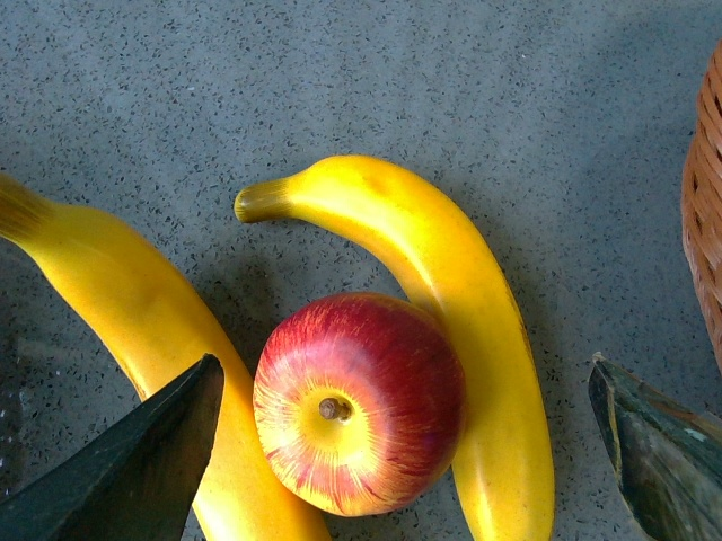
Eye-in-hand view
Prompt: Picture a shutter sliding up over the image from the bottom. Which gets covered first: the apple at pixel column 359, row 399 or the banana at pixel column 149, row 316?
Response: the apple

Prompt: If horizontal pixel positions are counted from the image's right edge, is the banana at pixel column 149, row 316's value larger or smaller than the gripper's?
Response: larger

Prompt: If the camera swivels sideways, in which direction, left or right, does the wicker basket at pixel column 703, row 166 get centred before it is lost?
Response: right

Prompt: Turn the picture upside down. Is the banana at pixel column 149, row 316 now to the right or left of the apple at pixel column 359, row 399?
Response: right

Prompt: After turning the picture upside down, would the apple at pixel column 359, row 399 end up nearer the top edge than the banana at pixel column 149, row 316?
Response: yes

